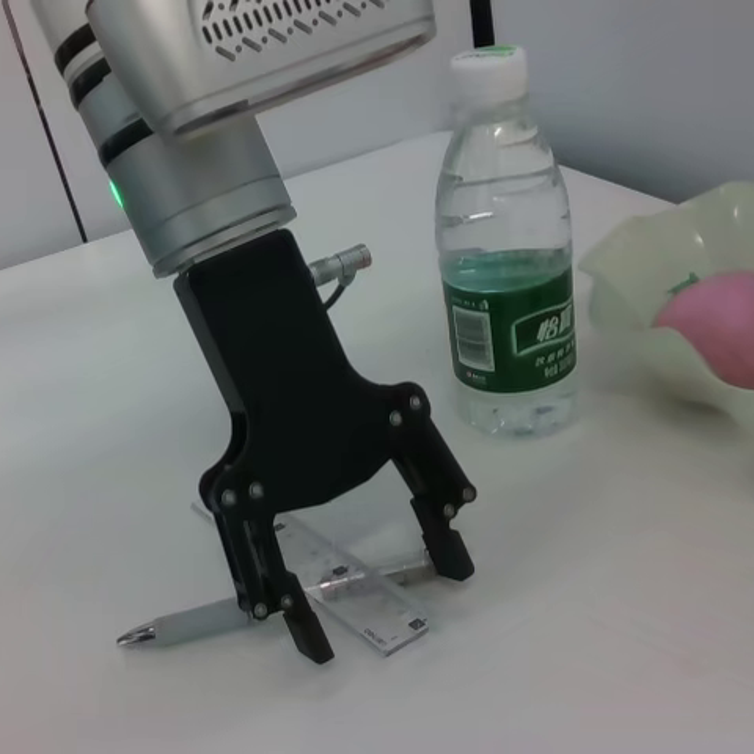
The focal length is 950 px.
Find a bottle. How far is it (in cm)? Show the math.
Location: (501, 236)
Endpoints: (491, 46), (517, 434)
Size in the image = √((517 - 491)² + (434 - 46)²) = 389 px
Real size ≈ 17.8 cm
Depth = focal length · real size / size in the image = 950 · 17.8 / 389 = 43.5 cm
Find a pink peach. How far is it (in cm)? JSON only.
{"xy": [726, 322], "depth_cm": 42.1}
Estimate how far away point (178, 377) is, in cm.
58.5
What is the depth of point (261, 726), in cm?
34.1
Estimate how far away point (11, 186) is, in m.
0.789
